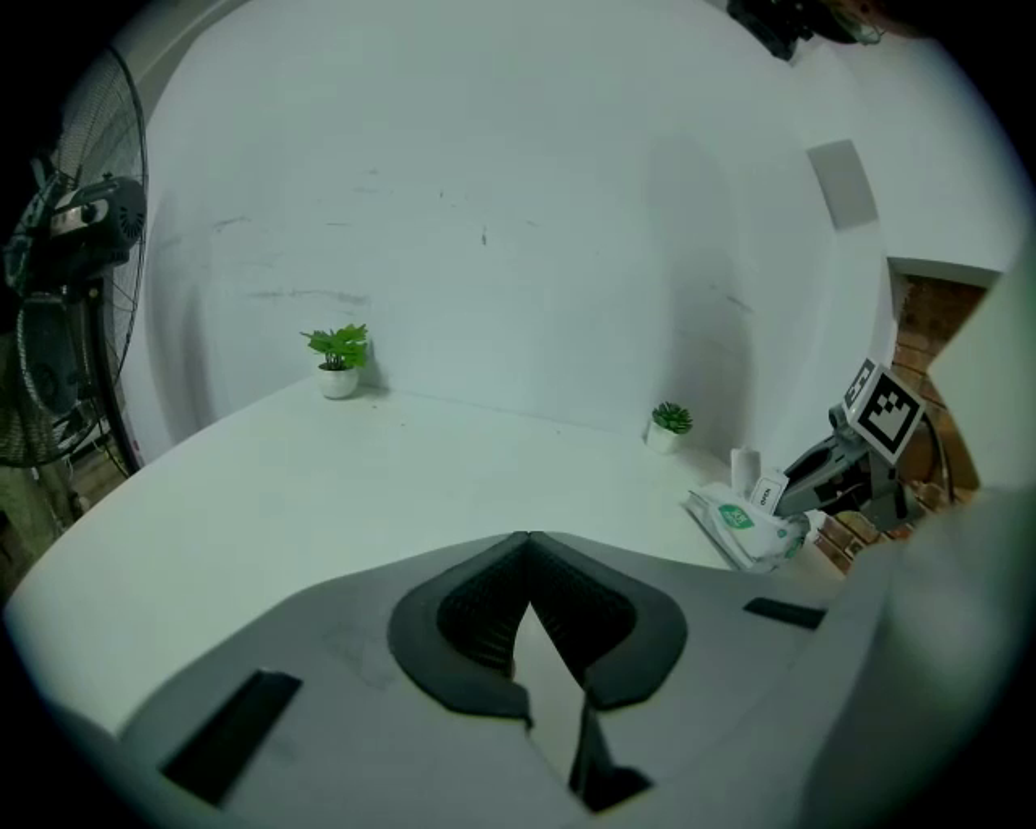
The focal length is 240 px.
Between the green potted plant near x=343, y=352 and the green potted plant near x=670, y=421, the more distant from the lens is the green potted plant near x=670, y=421.
